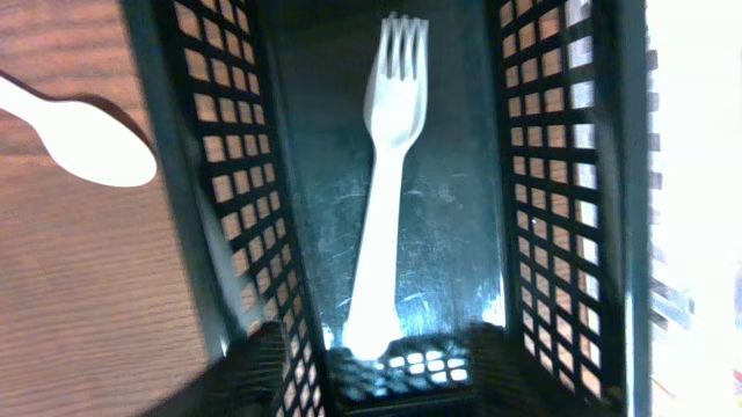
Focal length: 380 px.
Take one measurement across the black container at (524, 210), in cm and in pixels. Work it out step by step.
Actual size ≈ 13.4 cm
Opposite edges: (173, 207), (646, 207)
Size in the image = 646 − 173 = 473 px
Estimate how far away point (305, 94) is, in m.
0.175
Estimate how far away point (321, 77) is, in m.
0.173
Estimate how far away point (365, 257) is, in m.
0.189
